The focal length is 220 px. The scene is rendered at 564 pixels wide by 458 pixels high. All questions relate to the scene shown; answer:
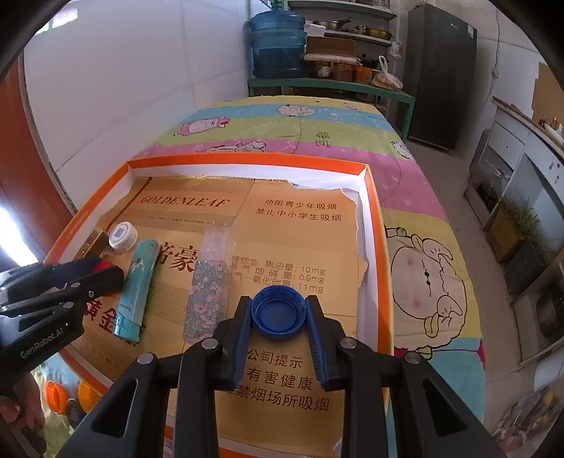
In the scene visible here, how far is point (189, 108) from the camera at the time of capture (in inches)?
18.45

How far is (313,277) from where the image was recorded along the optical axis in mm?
143

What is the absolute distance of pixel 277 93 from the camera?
1.31m

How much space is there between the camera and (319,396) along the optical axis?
0.316 feet

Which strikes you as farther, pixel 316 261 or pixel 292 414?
pixel 316 261

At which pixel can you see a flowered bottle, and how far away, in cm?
(208, 289), 11.8 cm

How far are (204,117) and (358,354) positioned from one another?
1.725 ft

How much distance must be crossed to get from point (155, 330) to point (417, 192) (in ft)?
0.95

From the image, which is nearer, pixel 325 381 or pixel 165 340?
pixel 325 381

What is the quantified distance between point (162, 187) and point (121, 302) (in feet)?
0.51

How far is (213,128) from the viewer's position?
355 mm

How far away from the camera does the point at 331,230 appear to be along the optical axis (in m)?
0.17

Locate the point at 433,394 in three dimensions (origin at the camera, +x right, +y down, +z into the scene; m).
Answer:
(0.050, 0.048, 0.045)

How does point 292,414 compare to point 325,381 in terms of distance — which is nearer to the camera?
point 325,381

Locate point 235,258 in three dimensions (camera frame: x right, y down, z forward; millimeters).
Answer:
(-32, 8, 154)

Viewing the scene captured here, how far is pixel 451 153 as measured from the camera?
151.2 cm

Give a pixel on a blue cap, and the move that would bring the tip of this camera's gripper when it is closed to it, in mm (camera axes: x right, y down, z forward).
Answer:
(278, 312), offset (-2, 1, -11)

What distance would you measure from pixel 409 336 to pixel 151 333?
17.1 centimetres

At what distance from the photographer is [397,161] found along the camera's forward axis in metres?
0.26
